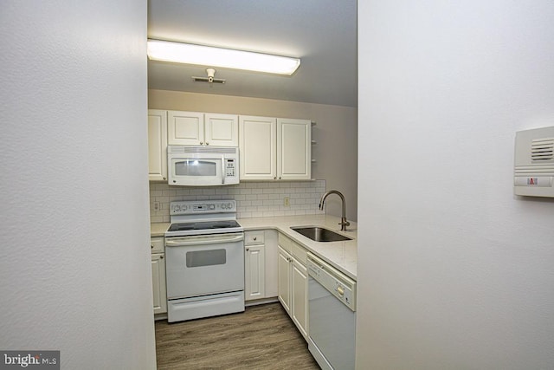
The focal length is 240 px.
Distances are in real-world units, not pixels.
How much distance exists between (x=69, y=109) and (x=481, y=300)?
106 cm

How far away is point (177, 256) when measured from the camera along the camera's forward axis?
7.70 feet

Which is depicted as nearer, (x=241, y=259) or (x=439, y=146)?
(x=439, y=146)

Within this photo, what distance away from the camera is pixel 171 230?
240cm

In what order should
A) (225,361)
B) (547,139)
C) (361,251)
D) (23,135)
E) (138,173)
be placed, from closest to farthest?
1. (23,135)
2. (547,139)
3. (138,173)
4. (361,251)
5. (225,361)

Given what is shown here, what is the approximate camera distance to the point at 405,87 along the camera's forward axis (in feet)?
2.89

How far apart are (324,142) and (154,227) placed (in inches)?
94.5

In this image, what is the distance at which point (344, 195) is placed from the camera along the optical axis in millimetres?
3564

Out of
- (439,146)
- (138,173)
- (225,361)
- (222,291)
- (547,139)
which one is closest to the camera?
(547,139)

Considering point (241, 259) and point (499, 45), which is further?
point (241, 259)

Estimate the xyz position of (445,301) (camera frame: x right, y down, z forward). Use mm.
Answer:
(523, 361, 747)

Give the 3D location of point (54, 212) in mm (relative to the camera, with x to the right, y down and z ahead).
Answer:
(-362, 45, 390)

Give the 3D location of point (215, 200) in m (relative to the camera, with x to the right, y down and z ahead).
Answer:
(-0.75, 0.19, 2.96)

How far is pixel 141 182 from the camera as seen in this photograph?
99 centimetres

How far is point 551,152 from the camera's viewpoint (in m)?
0.51

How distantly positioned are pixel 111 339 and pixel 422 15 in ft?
4.36

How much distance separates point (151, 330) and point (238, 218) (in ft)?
6.25

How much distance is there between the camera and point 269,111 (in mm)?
3143

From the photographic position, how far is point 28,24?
33cm

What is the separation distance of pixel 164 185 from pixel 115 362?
2388 millimetres

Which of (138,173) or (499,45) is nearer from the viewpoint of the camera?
(499,45)

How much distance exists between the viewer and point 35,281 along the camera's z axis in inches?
13.5

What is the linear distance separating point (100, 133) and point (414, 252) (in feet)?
3.34
